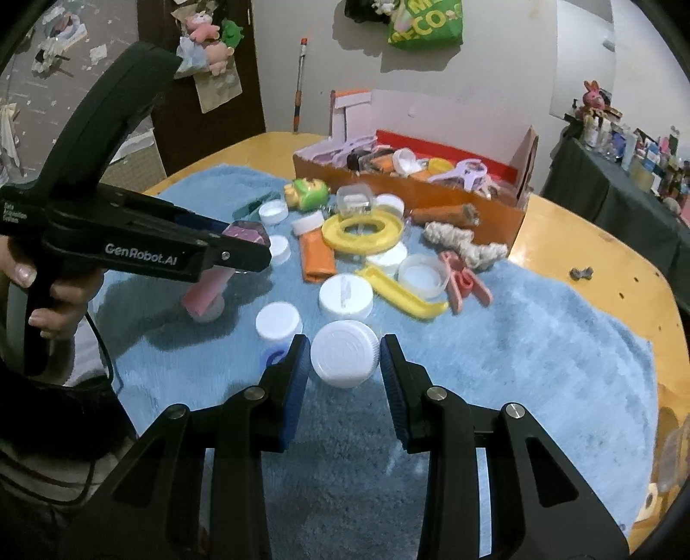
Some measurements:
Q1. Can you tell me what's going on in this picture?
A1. Black grippers are being used over a blue cloth on a table, where white caps and other small items lie in front of an open box.

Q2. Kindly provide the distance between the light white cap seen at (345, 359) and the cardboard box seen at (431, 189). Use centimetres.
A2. 18.2

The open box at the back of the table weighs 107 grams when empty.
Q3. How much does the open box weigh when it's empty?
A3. It weighs 107 grams when empty.

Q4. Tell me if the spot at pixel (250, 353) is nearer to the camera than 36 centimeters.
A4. Yes.

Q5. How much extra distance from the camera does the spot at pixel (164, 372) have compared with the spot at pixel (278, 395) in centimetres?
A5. 7.3

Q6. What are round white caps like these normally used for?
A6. They are normally used to close bottles or jars.

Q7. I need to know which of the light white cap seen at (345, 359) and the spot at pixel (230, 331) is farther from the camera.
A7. spot at pixel (230, 331)

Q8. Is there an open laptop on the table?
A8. No, there isn't.

